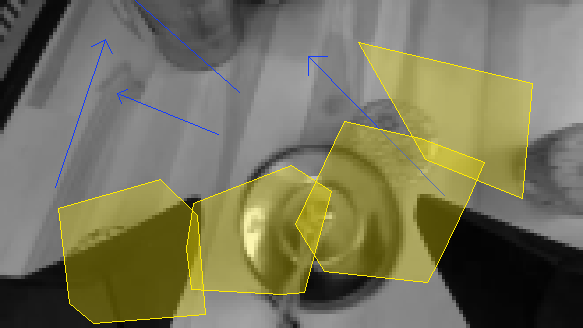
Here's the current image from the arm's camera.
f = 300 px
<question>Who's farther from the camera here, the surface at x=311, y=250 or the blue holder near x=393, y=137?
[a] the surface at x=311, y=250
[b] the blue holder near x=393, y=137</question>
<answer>[b]</answer>
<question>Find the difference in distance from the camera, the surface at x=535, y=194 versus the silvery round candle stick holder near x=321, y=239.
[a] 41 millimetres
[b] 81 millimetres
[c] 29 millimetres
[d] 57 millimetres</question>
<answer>[b]</answer>
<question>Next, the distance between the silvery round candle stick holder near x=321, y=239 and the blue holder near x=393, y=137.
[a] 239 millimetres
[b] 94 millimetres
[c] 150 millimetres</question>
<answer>[b]</answer>
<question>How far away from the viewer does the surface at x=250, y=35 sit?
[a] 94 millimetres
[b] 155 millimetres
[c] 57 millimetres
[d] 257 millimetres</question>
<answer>[d]</answer>
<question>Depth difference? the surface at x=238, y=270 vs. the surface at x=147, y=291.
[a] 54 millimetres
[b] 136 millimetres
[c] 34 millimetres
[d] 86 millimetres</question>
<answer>[b]</answer>
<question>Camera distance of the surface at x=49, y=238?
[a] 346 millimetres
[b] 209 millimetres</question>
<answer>[b]</answer>
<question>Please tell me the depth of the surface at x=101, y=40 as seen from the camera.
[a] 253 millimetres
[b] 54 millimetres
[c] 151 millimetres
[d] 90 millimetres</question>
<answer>[a]</answer>
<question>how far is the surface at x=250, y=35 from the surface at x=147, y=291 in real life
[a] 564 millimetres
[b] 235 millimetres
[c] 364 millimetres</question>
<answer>[b]</answer>
